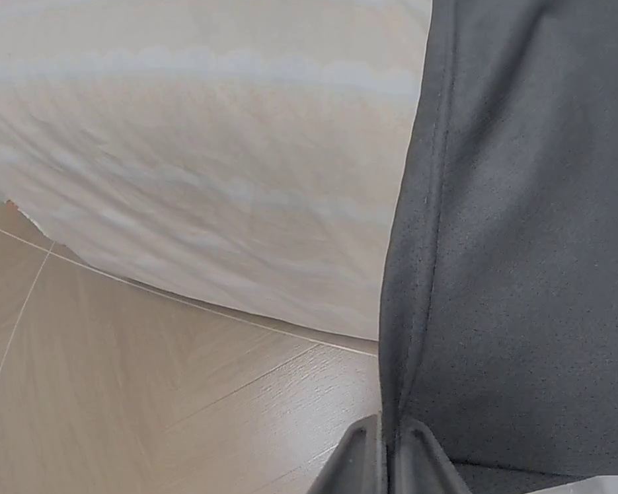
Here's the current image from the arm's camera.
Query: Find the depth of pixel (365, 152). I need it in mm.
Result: ~167 mm
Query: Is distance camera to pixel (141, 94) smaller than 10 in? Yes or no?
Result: yes
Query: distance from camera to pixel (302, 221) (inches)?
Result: ~8.7 in
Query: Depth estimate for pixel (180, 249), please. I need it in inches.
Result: ~12.9 in
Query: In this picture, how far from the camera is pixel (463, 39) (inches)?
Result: ~6.2 in
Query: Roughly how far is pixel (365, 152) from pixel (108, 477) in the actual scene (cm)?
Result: ~64.4 cm
